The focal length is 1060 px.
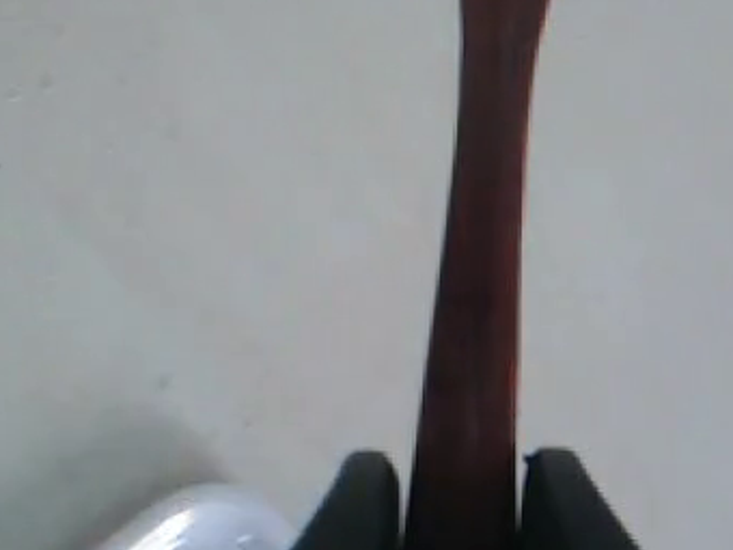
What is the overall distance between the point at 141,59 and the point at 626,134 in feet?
0.70

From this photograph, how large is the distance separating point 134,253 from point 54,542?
0.08m

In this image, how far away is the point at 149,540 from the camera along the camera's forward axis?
307 millimetres

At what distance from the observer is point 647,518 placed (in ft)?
1.44

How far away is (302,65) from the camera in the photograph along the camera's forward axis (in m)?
0.35

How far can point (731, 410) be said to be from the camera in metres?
0.47

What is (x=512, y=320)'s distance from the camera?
0.11 metres

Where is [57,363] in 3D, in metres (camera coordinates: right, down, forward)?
(-0.083, 0.024, 0.299)

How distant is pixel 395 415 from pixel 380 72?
117 millimetres

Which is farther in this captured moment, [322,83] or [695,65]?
[695,65]

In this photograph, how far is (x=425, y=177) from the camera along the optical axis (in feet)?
1.23

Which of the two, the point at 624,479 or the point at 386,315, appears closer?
the point at 386,315

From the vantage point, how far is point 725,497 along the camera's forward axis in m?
0.47

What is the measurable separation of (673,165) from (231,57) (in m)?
0.22

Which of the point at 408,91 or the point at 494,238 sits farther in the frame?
the point at 408,91

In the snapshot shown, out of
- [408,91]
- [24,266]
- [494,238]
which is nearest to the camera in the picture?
[494,238]

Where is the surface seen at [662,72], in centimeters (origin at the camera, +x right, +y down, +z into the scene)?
(12.9, -8.9, 45.3)

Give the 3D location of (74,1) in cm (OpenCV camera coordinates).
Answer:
(-8.0, -7.6, 30.3)

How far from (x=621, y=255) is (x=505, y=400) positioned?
0.34 meters

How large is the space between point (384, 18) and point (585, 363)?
0.16 metres

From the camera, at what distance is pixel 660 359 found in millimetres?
446

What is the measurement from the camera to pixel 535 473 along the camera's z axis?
10.8 cm

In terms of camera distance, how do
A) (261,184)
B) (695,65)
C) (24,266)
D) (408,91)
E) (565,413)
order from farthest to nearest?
(695,65)
(565,413)
(408,91)
(261,184)
(24,266)
